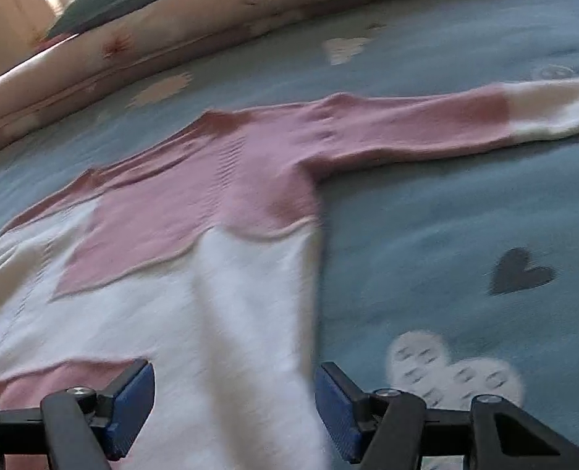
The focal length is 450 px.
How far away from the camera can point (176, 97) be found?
78.5 centimetres

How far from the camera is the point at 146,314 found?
0.33 metres

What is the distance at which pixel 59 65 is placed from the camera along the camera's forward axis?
990 mm

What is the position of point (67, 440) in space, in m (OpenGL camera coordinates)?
(-0.039, -0.036, -0.069)

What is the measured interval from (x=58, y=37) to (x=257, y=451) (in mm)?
1180

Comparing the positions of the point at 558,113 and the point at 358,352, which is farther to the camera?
the point at 558,113

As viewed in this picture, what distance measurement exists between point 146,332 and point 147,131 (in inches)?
17.94

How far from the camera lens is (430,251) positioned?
29.5 centimetres

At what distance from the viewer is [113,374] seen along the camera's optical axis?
0.961 feet

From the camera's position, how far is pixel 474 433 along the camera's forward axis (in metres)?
0.07

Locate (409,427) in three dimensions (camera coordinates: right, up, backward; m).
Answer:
(0.024, -0.036, -0.081)

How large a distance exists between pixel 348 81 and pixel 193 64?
0.51m

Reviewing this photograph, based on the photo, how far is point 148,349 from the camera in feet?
1.00

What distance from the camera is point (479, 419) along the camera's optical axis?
0.08 metres

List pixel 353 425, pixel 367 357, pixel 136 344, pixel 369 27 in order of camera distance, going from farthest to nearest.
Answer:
pixel 369 27
pixel 136 344
pixel 367 357
pixel 353 425

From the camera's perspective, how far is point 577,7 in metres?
0.55

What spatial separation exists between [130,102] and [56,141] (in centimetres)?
18.7

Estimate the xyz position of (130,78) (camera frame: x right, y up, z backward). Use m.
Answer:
(-0.367, 0.378, -0.999)

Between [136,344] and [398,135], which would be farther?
[398,135]

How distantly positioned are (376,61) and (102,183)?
1.342ft

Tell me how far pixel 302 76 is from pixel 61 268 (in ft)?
1.38

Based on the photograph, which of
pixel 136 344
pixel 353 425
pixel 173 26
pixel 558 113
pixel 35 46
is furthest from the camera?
pixel 35 46

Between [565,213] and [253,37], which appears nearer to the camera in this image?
[565,213]
